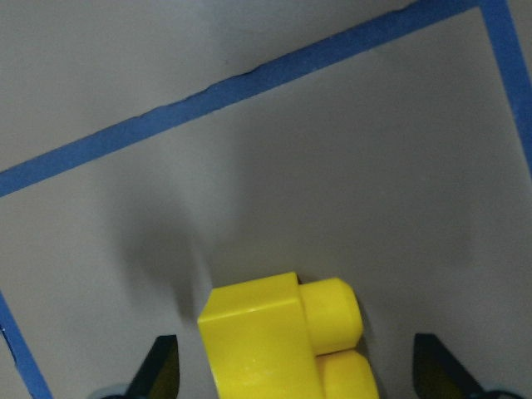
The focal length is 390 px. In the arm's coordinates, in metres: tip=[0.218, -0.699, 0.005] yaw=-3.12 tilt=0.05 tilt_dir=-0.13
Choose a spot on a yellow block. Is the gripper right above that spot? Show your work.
Yellow block: at (266, 341)
Going straight down, the gripper lands at: (298, 339)
Gap right in the image ≈ -0.012 m
Gap up in the image ≈ 0.010 m
Image right, in the arm's axes = (cos(yaw), sin(yaw)) = (cos(-3.12), sin(-3.12)) = (-1.000, -0.022)
Image up, in the arm's axes = (-sin(yaw), cos(yaw)) = (0.022, -1.000)
Move = gap right × image right + gap up × image up = -0.012 × (-1.000, -0.022) + 0.010 × (0.022, -1.000) = (0.012, -0.010) m
Target = tip + move = (0.218, -0.699) + (0.012, -0.010) = (0.230, -0.709) m
Length of the move = √(0.012² + (-0.010)²) = 0.016 m
Lined up (within 0.02 m)? 0.016 < 0.02, so yes
